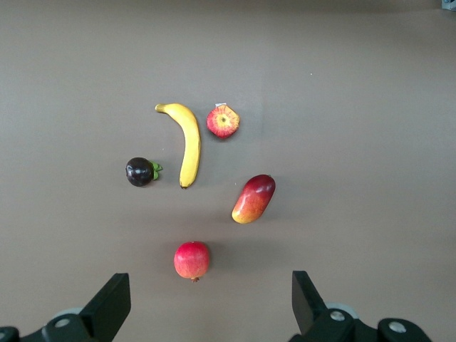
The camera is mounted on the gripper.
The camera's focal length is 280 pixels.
What displacement of the apple at (x=223, y=122), in camera-frame left/right, up/down and forward/back, would make it coincide with the dark mangosteen at (x=141, y=172)? I need it in centimetres. Count right and down and forward as positive.

[-17.1, +10.3, +0.9]

If the gripper moves 100 centimetres straight forward, do its fingertips overshoot the position level with the red pomegranate at (x=191, y=260)?

yes

Which is it in the photo: is the red-and-dark mango at (x=254, y=199) to the left or to the right of the dark mangosteen at (x=141, y=172)?

right

Camera directions only: what left/right, up/down and forward/back move takes the red-and-dark mango at (x=254, y=199) to the red pomegranate at (x=191, y=260)? I need it in centimetres. Count right and down and forward as positive.

[-13.1, +12.7, -0.1]

